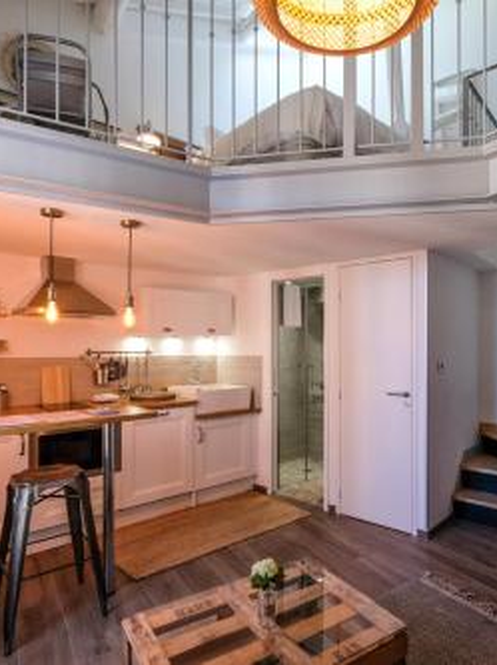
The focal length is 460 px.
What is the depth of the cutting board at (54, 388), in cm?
360.2
